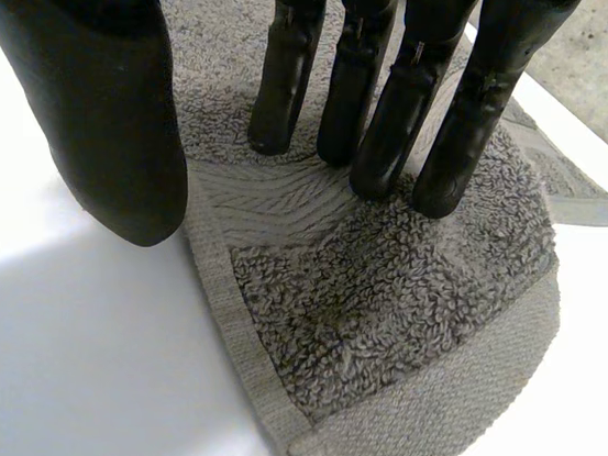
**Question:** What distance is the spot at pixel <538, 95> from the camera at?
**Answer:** 554mm

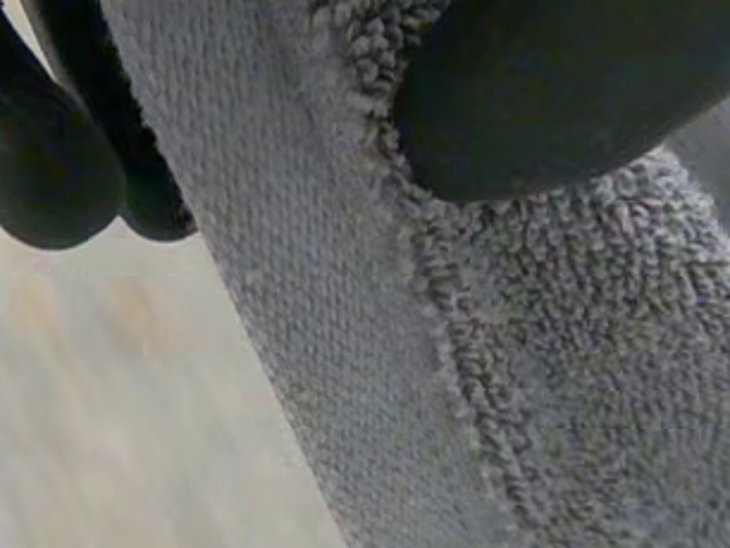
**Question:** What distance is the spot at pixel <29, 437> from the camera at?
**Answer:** 540mm

